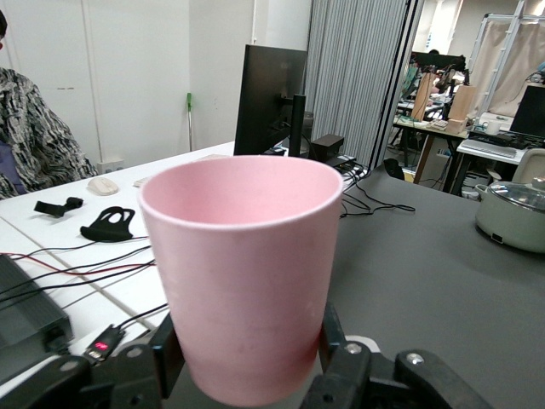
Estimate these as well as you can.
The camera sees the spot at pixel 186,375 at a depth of 0.50 m.
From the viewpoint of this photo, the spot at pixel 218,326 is 0.10 m away.
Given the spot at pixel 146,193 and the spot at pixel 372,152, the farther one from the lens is the spot at pixel 372,152.
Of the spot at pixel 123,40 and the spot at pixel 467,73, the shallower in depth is the spot at pixel 123,40.
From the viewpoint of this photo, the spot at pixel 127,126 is 2.27 m away.
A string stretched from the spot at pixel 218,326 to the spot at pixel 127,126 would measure 2.47 m.
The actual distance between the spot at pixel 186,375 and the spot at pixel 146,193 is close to 0.48 m.
